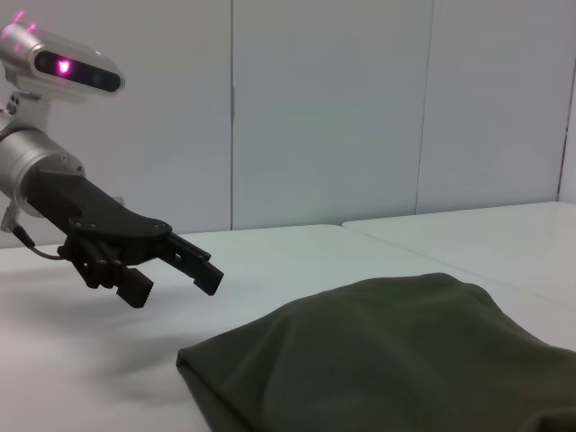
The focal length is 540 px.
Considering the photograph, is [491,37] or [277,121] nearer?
[277,121]

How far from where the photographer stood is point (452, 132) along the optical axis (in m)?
1.067

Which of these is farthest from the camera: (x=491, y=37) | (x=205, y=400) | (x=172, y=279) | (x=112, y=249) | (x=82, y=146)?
(x=491, y=37)

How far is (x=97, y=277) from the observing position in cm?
40.5

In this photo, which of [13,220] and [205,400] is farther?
[13,220]

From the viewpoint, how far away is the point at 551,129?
118.4 cm

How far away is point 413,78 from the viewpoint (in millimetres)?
996

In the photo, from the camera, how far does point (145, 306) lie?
549mm

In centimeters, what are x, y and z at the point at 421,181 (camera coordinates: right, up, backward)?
(24.9, 7.0, -106.0)

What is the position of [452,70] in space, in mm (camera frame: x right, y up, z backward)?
(299, 276, -1032)

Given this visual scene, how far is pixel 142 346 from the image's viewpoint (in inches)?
18.02

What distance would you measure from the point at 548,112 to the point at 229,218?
740 millimetres

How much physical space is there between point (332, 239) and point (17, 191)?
478mm

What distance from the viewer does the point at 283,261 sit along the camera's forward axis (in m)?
0.720

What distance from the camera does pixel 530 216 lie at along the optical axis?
1.066 meters

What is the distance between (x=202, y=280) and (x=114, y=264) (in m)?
0.090

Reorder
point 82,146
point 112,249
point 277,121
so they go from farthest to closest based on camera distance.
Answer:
point 277,121
point 82,146
point 112,249

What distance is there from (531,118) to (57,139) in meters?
0.921

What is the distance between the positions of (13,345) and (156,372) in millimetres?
134

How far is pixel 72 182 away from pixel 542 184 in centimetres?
104.5

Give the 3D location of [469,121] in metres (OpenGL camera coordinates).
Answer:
(0.347, 0.188, -1.081)

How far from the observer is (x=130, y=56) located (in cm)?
75.9
